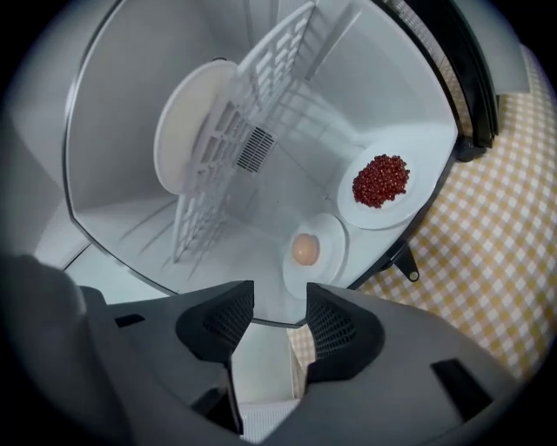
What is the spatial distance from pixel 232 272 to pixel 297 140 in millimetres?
289

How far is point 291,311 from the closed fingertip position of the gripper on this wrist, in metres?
0.147

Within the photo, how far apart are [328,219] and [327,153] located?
0.517ft

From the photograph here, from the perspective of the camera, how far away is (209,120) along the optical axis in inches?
3.31

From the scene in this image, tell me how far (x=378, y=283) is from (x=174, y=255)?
0.304 metres

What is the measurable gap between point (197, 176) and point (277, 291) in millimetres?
222

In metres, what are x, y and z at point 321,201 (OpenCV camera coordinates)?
(0.093, -0.047, 0.299)

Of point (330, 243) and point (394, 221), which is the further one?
point (330, 243)

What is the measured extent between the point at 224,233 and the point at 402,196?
315mm

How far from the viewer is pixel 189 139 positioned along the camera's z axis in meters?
0.082

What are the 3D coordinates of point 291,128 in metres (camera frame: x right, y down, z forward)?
(0.021, -0.196, 0.242)

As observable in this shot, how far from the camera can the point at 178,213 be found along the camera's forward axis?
0.397ft

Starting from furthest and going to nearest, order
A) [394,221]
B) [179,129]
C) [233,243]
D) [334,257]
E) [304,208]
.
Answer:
[304,208], [233,243], [334,257], [394,221], [179,129]

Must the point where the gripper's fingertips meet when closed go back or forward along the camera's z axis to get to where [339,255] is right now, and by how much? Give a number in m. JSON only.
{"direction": "forward", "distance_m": 0.070}

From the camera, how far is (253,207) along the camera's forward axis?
31.6 cm

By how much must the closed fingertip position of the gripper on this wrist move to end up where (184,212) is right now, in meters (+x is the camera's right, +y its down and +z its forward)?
(-0.102, -0.064, 0.020)

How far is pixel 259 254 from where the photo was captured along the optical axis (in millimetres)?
284

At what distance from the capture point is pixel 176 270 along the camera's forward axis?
15.0cm

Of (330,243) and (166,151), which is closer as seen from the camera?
(166,151)

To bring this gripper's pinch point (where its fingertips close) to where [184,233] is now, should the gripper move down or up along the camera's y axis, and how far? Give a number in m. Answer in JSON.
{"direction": "up", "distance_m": 0.036}

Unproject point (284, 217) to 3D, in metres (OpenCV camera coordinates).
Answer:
(0.006, -0.011, 0.333)

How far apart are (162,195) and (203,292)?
0.296 m

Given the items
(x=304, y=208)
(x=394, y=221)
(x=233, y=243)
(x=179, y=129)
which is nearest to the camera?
(x=179, y=129)

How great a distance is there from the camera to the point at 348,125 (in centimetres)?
23.8

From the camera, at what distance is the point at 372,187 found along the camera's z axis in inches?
6.53

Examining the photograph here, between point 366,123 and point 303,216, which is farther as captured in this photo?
point 303,216

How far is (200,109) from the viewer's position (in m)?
0.071
